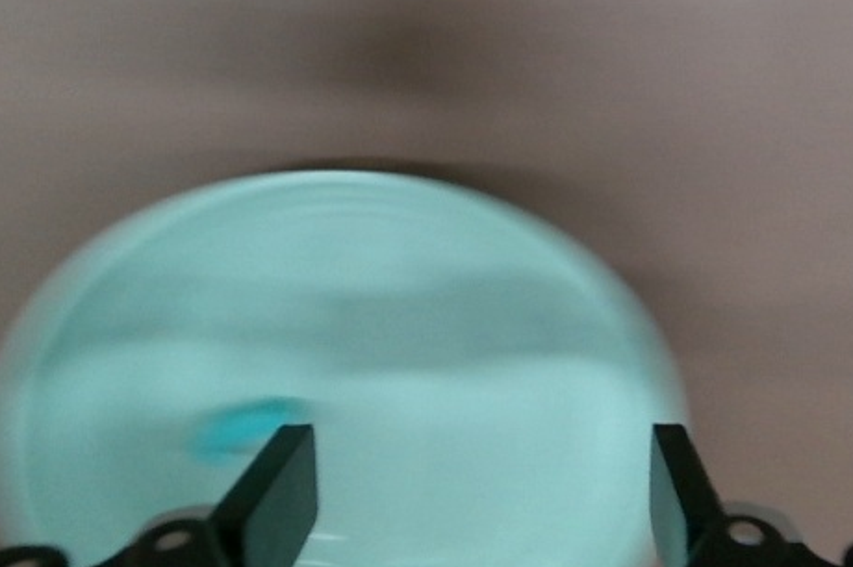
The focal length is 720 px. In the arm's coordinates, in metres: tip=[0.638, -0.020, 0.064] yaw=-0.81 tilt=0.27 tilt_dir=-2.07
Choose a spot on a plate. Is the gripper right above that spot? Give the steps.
Plate: pixel (395, 284)
Spot straight below the gripper: (477, 308)
Error right in the image ≈ -0.025 m
Error up in the image ≈ 0.010 m
Image right, in the arm's axes = (cos(yaw), sin(yaw)) = (cos(-0.81), sin(-0.81)) = (0.689, -0.724)
Image up, in the arm's axes = (-sin(yaw), cos(yaw)) = (0.724, 0.689)
Move = error right · image right + error up · image up = -0.025 · (0.689, -0.724) + 0.010 · (0.724, 0.689) = (-0.010, 0.025) m
New position = tip + move = (0.638, -0.020) + (-0.010, 0.025) = (0.628, 0.005) m
Distance to move = √((-0.010)² + 0.025²) = 0.027 m
Lined up (within 0.02 m)? 0.027 ≥ 0.02, so no
